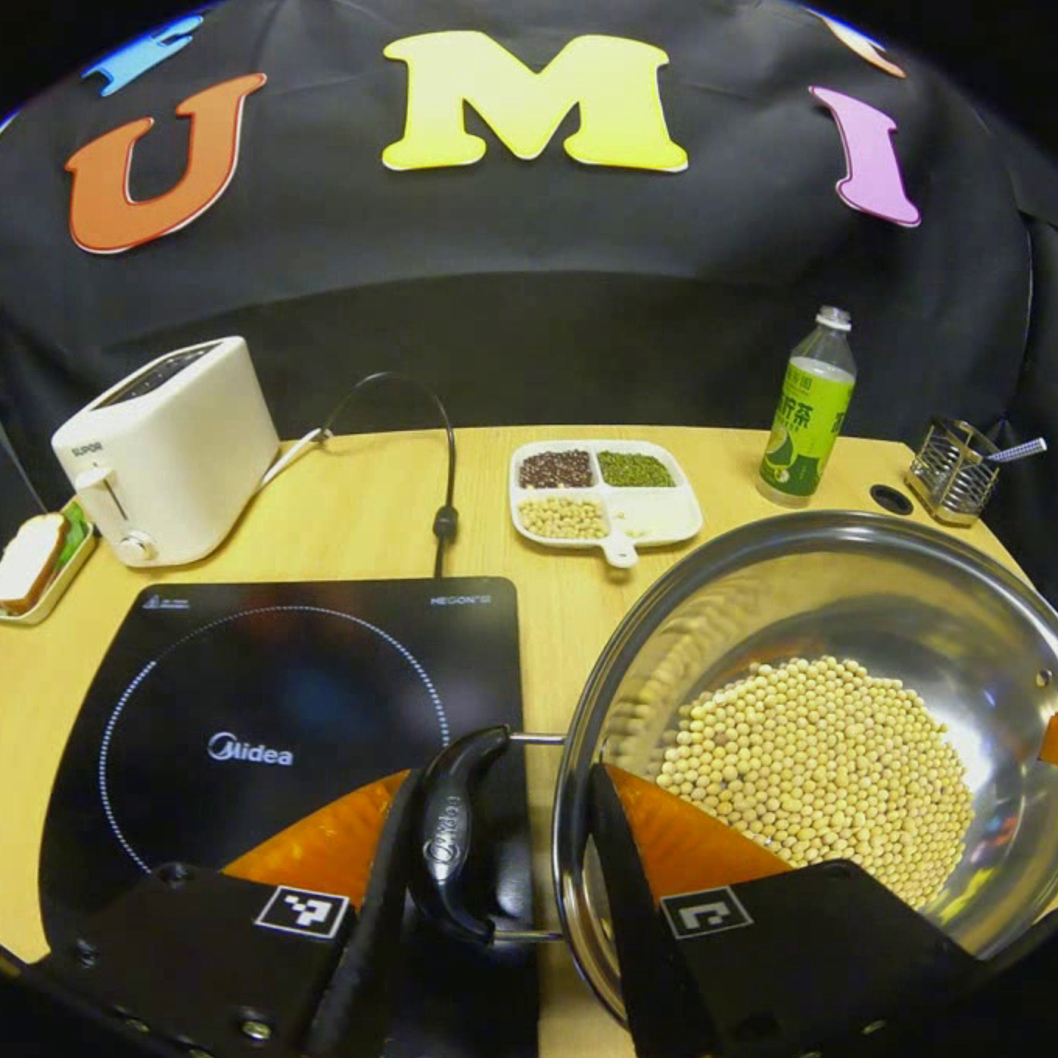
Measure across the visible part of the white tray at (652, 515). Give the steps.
Physical size ≈ 15.5 cm
Edge pixels: (511, 503), (697, 503)
Size in the image = 697 - 511 = 186 px
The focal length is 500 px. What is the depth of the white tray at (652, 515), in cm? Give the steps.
Distance = focal length × physical size / size in the image = 500 × 15.5 / 186 = 41.7 cm
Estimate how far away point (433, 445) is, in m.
0.505
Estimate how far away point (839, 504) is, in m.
0.395
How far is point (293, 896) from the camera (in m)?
0.064
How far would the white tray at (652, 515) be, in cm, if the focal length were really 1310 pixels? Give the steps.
Distance = focal length × physical size / size in the image = 1310 × 15.5 / 186 = 109.2 cm
